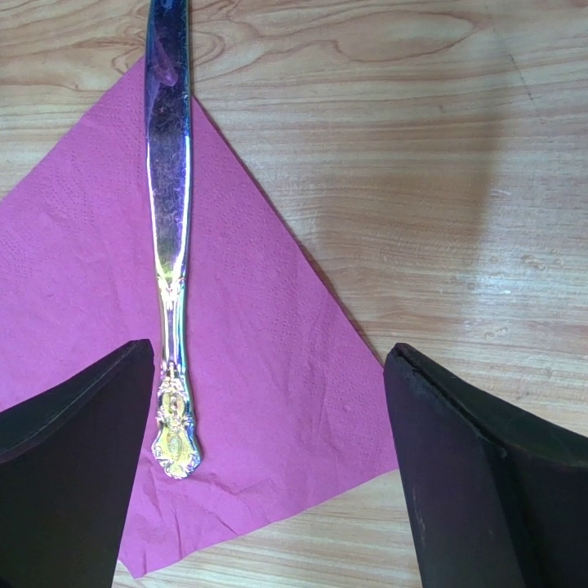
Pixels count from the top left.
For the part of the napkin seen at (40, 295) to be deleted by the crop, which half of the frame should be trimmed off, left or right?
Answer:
left
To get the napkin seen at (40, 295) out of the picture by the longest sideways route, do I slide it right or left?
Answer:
right
